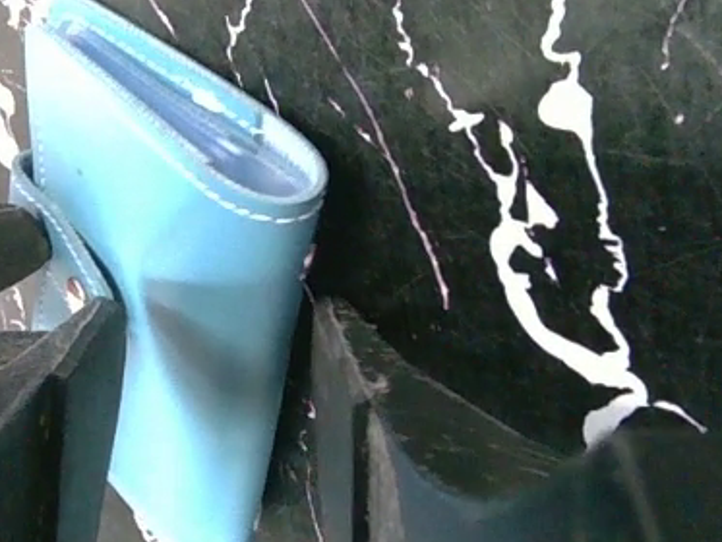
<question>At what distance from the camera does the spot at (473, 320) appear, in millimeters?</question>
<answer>136 mm</answer>
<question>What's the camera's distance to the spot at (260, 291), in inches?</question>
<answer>5.3 in</answer>
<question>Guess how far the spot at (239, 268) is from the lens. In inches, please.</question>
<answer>5.2 in</answer>
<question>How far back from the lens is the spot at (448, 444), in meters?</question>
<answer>0.083 m</answer>
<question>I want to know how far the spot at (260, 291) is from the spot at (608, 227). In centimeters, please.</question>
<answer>5.3 cm</answer>
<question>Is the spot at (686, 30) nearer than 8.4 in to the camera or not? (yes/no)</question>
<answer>yes</answer>
